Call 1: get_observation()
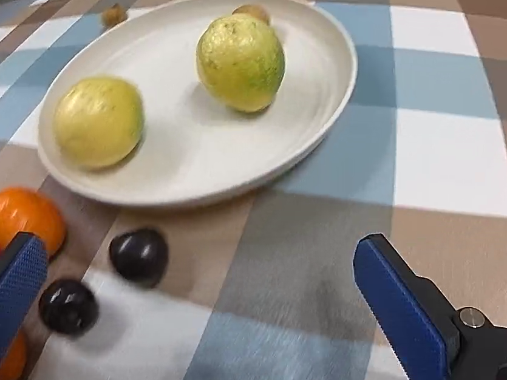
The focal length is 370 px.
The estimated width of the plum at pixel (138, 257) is 2.5 centimeters.
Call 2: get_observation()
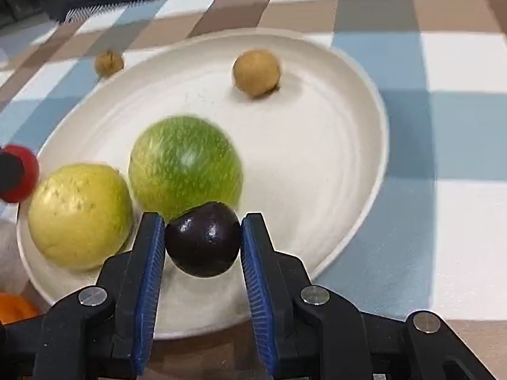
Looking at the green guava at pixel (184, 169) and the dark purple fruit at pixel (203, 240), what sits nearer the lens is the dark purple fruit.
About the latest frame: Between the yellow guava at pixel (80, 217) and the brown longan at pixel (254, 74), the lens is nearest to the yellow guava.
